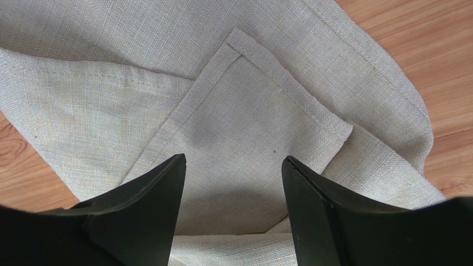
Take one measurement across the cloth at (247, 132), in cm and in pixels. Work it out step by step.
Real size ~ 28.5 cm
Edge pixels: (20, 132), (431, 132)
Apparent size = 431 - 20 = 411 px
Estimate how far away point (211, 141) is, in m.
0.167
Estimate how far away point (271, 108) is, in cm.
15.5
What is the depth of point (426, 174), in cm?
18.5
